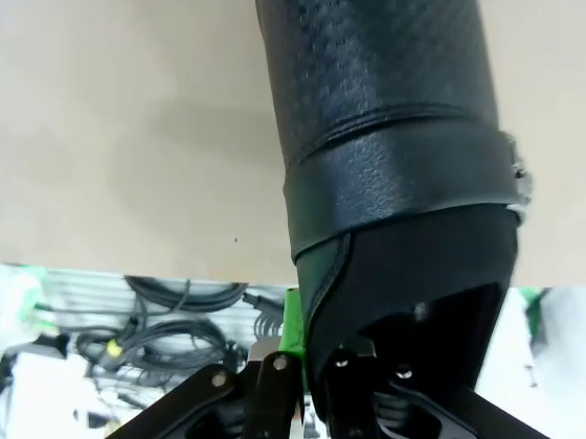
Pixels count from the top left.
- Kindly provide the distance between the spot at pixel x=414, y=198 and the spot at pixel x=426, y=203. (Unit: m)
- 0.003m
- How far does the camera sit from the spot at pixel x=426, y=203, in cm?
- 7.9cm
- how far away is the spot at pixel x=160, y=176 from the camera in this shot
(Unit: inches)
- 8.7in
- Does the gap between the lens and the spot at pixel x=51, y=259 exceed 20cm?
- Yes
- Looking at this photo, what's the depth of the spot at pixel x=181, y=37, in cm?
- 16.2cm
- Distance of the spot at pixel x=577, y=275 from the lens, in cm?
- 29.7cm
